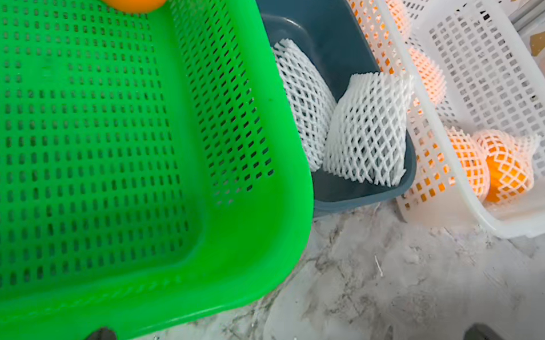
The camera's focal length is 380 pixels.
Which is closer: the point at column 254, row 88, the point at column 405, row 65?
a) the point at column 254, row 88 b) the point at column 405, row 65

a

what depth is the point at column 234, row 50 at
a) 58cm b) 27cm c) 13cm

b

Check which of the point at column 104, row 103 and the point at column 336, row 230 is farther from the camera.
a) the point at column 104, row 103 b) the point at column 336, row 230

b

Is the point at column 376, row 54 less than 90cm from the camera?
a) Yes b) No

a

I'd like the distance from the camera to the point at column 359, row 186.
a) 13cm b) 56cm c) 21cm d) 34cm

d

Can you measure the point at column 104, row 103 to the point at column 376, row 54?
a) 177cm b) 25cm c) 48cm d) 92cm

b

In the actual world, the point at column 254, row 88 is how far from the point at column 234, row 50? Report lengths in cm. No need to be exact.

4cm

